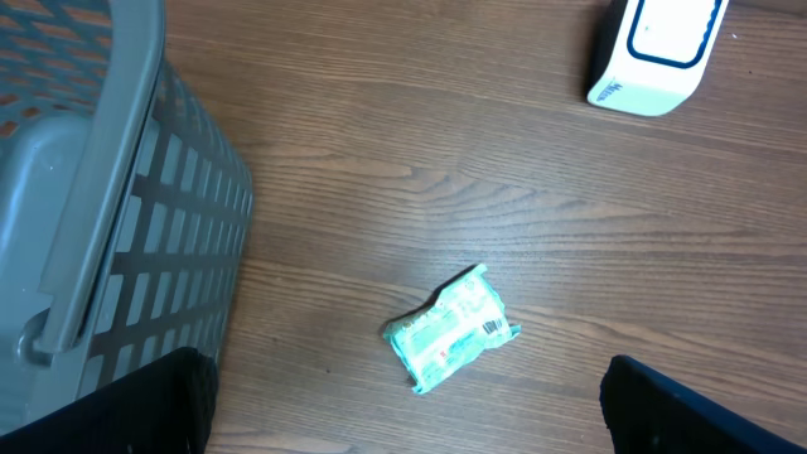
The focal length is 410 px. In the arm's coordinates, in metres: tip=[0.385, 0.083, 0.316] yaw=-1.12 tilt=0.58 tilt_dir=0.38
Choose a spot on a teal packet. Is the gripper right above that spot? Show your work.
Teal packet: at (441, 336)
Where the gripper would land: (389, 299)
Gap right in the picture ≈ 0.049 m
Gap up in the picture ≈ -0.032 m
Picture right, in the arm's axes = (cos(yaw), sin(yaw)) = (cos(-1.12), sin(-1.12)) = (0.436, -0.900)
Picture up, in the arm's axes = (-sin(yaw), cos(yaw)) = (0.900, 0.436)
Move = gap right × picture right + gap up × picture up = 0.049 × (0.436, -0.900) + (-0.032) × (0.900, 0.436) = (-0.007, -0.058) m
New position = tip + move = (0.385, 0.083) + (-0.007, -0.058) = (0.378, 0.025) m
Distance to move = √((-0.007)² + (-0.058)²) = 0.058 m
Lined up (within 0.02 m)? 0.058 ≥ 0.02, so no
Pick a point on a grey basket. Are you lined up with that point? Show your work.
Grey basket: at (127, 180)
Where the gripper would land: (389, 299)
Gap right in the picture ≈ -0.101 m
Gap up in the picture ≈ 0.057 m
Picture right, in the arm's axes = (cos(yaw), sin(yaw)) = (cos(-1.12), sin(-1.12)) = (0.436, -0.900)
Picture up, in the arm's axes = (-sin(yaw), cos(yaw)) = (0.900, 0.436)
Move = gap right × picture right + gap up × picture up = -0.101 × (0.436, -0.900) + 0.057 × (0.900, 0.436) = (0.007, 0.116) m
New position = tip + move = (0.385, 0.083) + (0.007, 0.116) = (0.392, 0.199) m
Distance to move = √(0.007² + 0.116²) = 0.116 m
Lined up (within 0.02 m)? 0.116 ≥ 0.02, so no
